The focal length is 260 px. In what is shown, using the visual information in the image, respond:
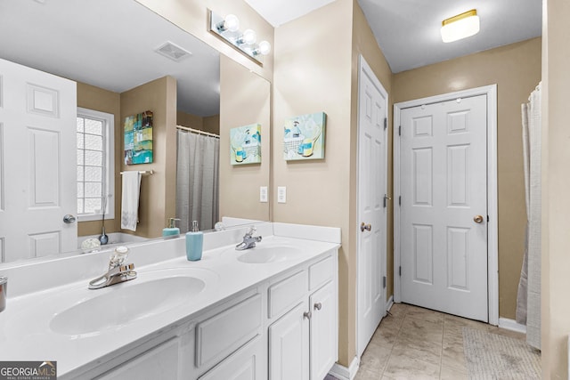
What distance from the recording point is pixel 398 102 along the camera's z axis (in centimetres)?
273

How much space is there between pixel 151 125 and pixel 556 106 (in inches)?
67.9

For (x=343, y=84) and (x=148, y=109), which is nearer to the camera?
(x=148, y=109)

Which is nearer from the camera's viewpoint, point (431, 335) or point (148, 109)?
point (148, 109)

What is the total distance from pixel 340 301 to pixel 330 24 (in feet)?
5.99

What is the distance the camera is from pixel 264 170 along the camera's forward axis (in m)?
1.92

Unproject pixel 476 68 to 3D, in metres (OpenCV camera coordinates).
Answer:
(1.75, -1.12, 2.34)

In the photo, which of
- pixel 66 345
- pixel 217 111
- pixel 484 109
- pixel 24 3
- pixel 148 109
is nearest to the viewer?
pixel 66 345

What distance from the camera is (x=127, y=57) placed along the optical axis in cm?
114

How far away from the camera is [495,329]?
86.0 inches

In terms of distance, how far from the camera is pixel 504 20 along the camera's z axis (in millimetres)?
1921

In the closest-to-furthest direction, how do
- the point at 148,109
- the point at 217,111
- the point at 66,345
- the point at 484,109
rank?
1. the point at 66,345
2. the point at 148,109
3. the point at 217,111
4. the point at 484,109

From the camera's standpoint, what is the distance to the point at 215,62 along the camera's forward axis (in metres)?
1.57

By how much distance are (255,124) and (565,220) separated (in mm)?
1692

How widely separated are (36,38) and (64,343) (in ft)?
3.25

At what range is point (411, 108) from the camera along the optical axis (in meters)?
2.66

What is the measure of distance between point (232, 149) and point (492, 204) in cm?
228

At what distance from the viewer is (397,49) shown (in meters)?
2.30

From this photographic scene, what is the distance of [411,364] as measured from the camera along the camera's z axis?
1.76 metres

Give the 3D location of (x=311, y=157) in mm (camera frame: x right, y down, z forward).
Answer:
(178, -223, 1729)

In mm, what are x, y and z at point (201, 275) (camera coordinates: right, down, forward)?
(-334, 342, 1023)

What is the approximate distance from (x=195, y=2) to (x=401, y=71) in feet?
7.09
